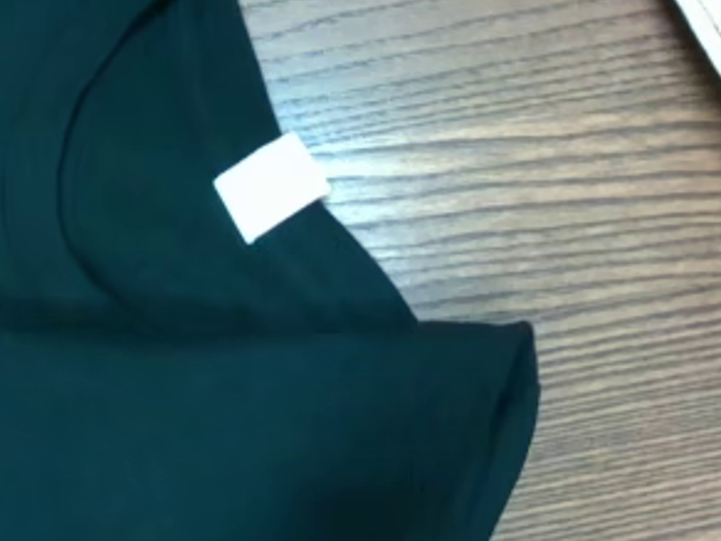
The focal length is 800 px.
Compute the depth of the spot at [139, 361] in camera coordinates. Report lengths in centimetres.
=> Around 28.1 centimetres
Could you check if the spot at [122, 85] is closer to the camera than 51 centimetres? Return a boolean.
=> True
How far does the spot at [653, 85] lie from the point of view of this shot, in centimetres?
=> Around 32.1 centimetres
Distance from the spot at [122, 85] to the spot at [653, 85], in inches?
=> Around 8.1 inches
